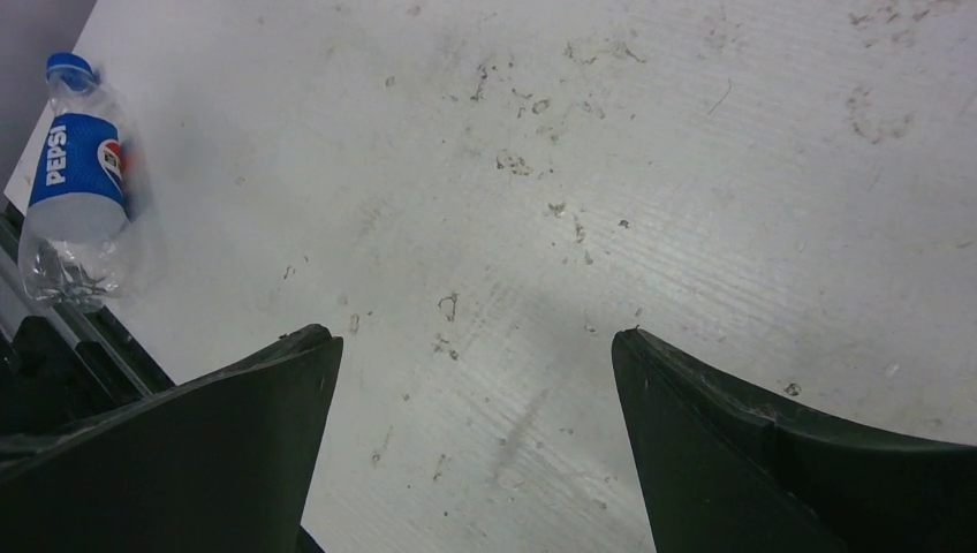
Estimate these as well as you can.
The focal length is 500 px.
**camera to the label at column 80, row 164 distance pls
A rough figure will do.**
349 millimeters

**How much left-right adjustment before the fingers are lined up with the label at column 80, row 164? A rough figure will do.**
282 millimeters left

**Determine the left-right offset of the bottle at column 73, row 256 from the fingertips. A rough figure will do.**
286 millimeters left

